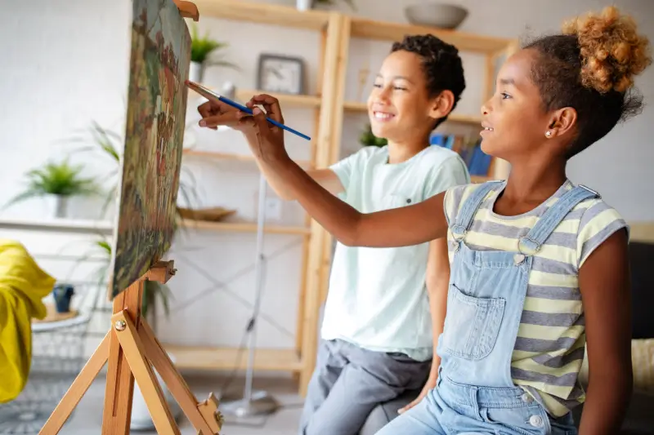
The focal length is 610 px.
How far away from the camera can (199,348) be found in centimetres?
318

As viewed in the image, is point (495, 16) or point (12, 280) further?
point (495, 16)

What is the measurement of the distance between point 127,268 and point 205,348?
2316 millimetres

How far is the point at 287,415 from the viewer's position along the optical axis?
2865mm

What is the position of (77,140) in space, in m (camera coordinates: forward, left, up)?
(3.10, 1.27, 0.39)

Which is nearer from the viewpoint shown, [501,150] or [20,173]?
[501,150]

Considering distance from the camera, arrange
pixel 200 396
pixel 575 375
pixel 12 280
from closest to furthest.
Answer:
pixel 575 375, pixel 12 280, pixel 200 396

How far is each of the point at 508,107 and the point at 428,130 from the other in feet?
1.59

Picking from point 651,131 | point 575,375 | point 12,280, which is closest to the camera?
point 575,375

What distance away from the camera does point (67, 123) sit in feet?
10.2

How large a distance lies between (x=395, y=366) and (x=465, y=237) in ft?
1.42

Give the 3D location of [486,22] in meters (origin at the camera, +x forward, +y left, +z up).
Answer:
(3.50, -0.92, 1.12)

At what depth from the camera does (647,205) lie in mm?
3721

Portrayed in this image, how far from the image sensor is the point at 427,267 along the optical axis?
1467 millimetres

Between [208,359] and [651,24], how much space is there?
3.26 m

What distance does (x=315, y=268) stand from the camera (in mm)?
3025

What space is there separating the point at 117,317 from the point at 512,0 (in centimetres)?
315

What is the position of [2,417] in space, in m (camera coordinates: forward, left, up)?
(2.42, 1.29, -0.80)

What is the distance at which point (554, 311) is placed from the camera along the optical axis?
103 centimetres

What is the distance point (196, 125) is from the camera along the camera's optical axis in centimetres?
322

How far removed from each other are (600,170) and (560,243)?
2903 millimetres

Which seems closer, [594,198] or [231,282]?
[594,198]

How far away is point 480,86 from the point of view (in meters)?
3.51
